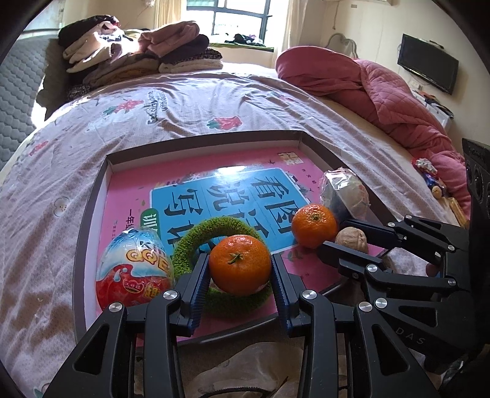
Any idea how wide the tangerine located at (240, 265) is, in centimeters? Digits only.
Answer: 3.6
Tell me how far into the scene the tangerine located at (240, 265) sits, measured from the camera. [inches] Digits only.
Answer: 3.9
